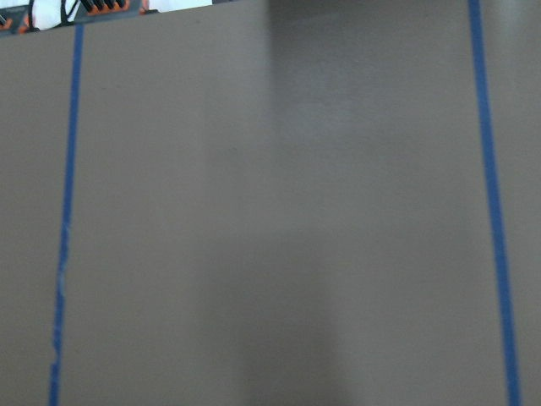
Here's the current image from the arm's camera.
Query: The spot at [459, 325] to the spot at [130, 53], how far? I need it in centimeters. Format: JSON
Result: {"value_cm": 40.8}
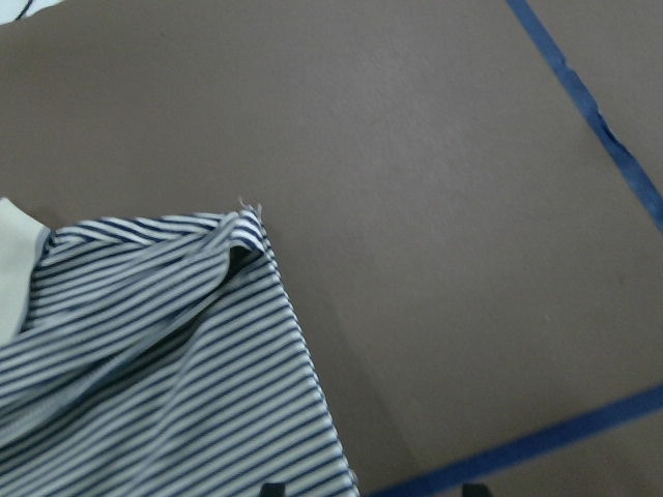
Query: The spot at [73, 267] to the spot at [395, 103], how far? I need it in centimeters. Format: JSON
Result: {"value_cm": 21.3}
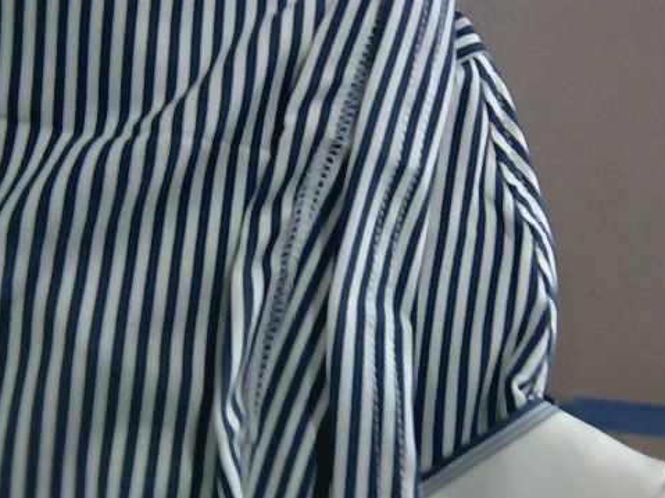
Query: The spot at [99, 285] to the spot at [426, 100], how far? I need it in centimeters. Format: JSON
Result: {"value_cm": 10.7}
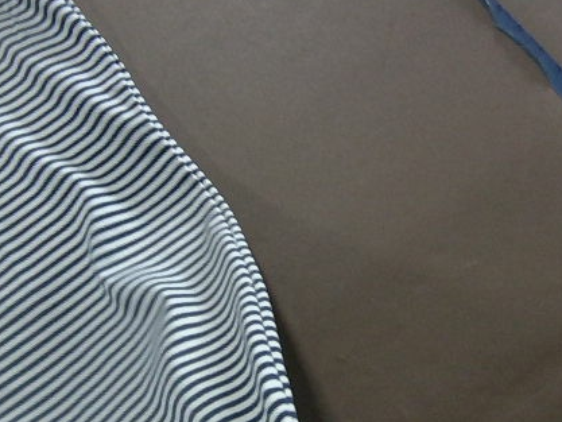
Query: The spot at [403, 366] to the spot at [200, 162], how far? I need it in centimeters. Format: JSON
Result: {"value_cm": 14.3}
